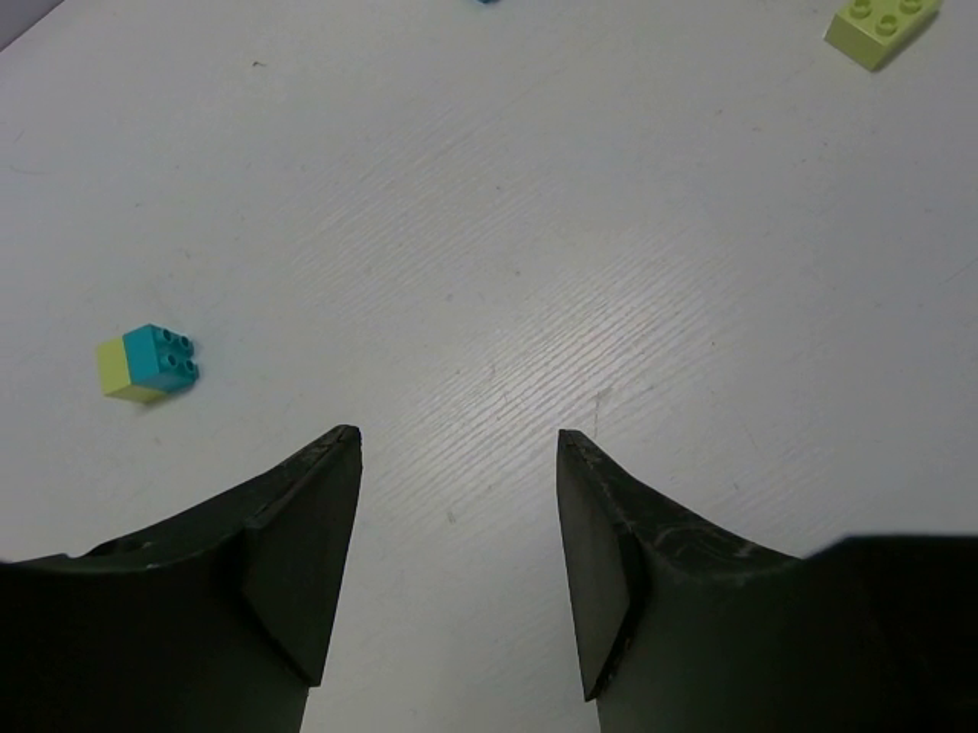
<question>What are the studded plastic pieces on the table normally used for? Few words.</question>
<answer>building toy structures</answer>
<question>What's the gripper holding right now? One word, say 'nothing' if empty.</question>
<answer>Nothing</answer>
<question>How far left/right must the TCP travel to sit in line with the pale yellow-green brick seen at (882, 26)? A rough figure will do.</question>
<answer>That's 8 inches to the right.</answer>
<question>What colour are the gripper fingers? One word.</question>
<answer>Black</answer>
